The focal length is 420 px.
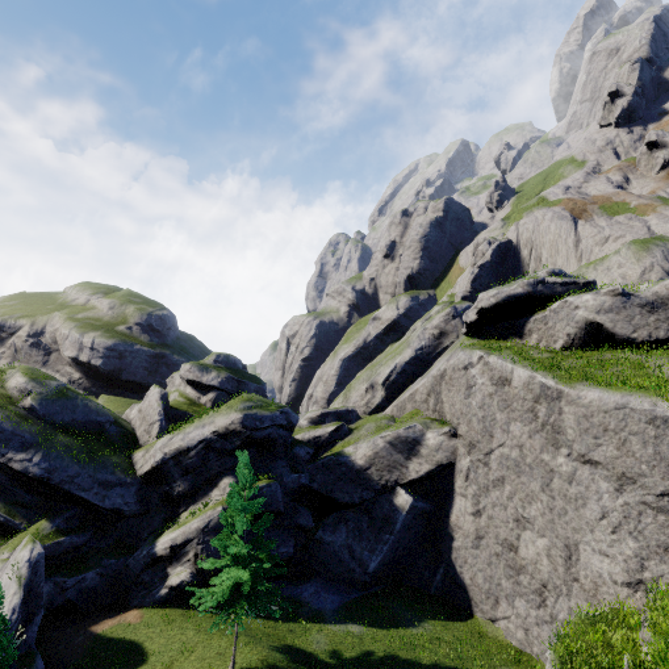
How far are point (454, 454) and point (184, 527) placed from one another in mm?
19692

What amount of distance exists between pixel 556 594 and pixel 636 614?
603cm

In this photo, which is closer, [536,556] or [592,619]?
[592,619]

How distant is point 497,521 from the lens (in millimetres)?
28765

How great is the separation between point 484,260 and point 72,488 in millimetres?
49931

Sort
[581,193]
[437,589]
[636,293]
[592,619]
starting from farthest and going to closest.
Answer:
[581,193] > [437,589] > [636,293] > [592,619]

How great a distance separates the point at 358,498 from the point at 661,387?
20967 mm

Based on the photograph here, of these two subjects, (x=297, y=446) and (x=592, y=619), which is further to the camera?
(x=297, y=446)

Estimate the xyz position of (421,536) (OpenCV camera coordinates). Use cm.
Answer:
(665, 1559, 3371)

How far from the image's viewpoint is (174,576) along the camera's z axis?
27811 millimetres

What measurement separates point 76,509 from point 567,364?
3507cm

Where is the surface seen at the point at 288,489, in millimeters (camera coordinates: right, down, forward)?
(-3320, 10955, 30450)

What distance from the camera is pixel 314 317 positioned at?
74428mm

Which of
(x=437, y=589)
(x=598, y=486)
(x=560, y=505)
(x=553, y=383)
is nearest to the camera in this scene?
(x=598, y=486)

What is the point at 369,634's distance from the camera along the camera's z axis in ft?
87.9

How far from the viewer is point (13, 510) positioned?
96.0 feet

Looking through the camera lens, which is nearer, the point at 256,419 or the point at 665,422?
the point at 665,422

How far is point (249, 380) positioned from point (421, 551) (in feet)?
69.5

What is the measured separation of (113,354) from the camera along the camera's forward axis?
171 feet

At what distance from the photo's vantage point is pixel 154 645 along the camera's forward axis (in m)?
24.4

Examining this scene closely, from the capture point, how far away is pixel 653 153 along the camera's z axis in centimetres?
6114

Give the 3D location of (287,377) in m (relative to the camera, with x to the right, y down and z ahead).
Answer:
(-8.22, 7.31, 72.37)

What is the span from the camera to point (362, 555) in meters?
32.1
